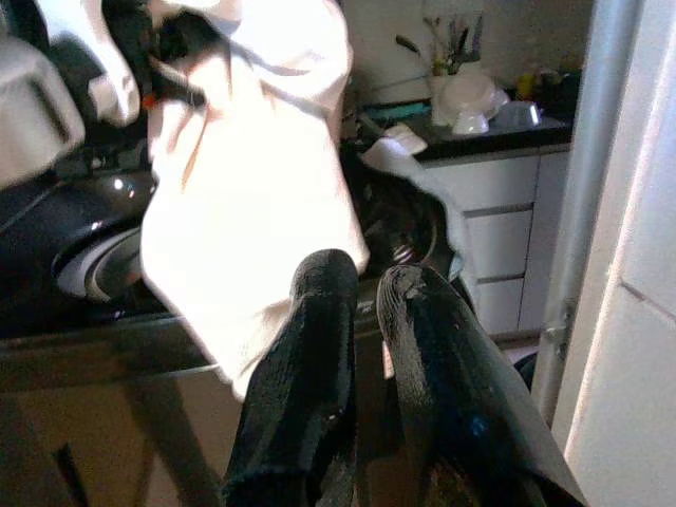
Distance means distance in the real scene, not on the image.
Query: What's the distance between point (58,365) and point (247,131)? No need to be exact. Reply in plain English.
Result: 253 millimetres
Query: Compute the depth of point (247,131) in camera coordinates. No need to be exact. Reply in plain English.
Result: Roughly 320 millimetres.
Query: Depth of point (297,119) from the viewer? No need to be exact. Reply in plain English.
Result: Looks like 322 millimetres.
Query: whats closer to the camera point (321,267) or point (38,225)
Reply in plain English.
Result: Pretty sure it's point (321,267).
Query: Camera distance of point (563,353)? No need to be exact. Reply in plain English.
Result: Roughly 380 millimetres from the viewpoint.
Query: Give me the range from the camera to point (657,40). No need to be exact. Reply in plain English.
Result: It's 259 millimetres away.
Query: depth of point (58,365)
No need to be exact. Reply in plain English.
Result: 358 millimetres from the camera.
